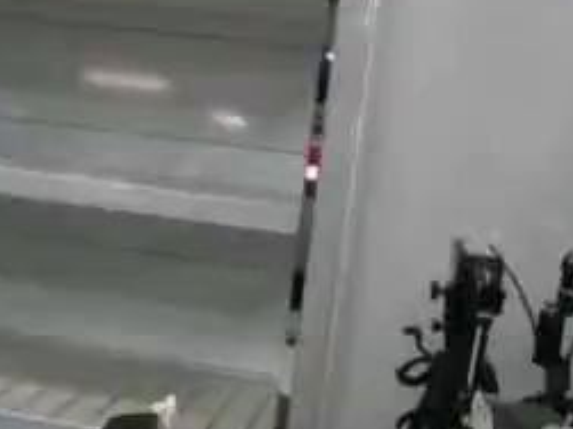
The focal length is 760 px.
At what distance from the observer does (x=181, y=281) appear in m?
1.492

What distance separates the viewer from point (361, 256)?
5.148 feet

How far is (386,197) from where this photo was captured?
1570 mm

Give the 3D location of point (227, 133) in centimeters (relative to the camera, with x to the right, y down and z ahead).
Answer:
(-11.4, -15.5, 149.0)

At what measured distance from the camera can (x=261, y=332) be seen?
146.8cm

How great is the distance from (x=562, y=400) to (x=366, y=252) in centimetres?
55.8

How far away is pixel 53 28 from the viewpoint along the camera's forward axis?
1.533 m

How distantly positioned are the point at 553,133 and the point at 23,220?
1.089m

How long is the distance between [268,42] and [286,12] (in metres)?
0.145

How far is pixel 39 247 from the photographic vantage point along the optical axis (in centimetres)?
153.6

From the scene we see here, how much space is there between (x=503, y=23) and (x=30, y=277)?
1.084m

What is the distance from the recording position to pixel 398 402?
1.537 meters

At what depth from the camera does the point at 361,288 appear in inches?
61.53

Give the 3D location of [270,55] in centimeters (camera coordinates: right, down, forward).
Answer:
(-2.9, -30.1, 147.2)
